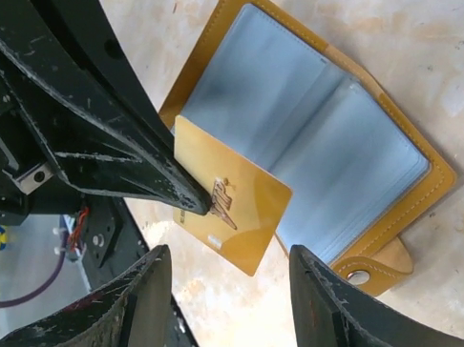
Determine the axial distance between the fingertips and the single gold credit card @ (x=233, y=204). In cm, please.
3 centimetres
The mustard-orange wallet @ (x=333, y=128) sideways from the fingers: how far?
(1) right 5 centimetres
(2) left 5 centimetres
1
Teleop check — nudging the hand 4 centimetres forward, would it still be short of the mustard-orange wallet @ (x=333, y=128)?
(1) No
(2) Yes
2
